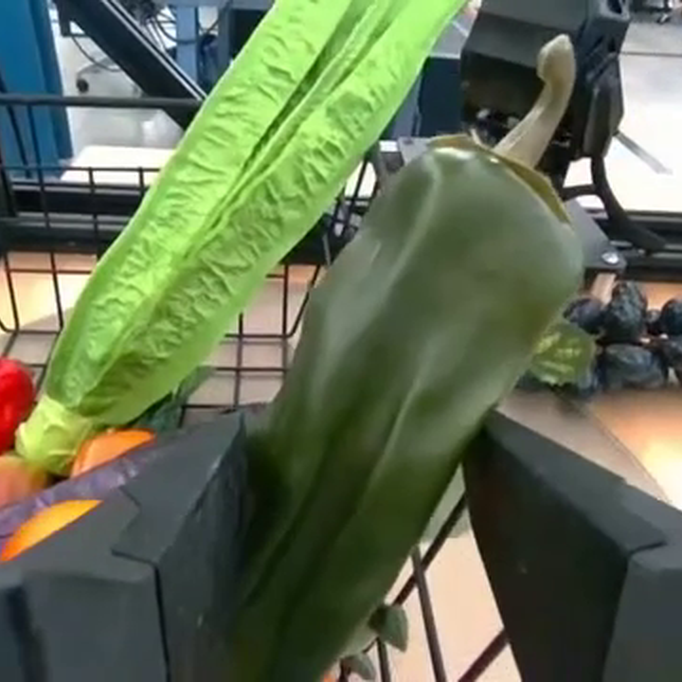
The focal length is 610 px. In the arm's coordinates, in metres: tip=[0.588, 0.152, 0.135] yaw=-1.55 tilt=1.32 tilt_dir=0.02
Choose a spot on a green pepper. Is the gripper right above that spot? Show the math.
Green pepper: at (417, 360)
Going straight down, the gripper lands at: (355, 445)
Error right in the picture ≈ 0.007 m
Error up in the picture ≈ -0.007 m, after correcting for the viewing angle (in raw pixels, the point is above the landing spot)
Picture right, in the arm's axes = (cos(yaw), sin(yaw)) = (cos(-1.55), sin(-1.55)) = (0.021, -1.000)
Picture up, in the arm's axes = (-sin(yaw), cos(yaw)) = (1.000, 0.021)
Move = error right × picture right + error up × picture up = 0.007 × (0.021, -1.000) + (-0.007) × (1.000, 0.021) = (-0.007, -0.007) m
New position = tip + move = (0.588, 0.152) + (-0.007, -0.007) = (0.581, 0.145) m
Length of the move = √((-0.007)² + (-0.007)²) = 0.010 m
Lined up (within 0.02 m)? 0.010 < 0.02, so yes
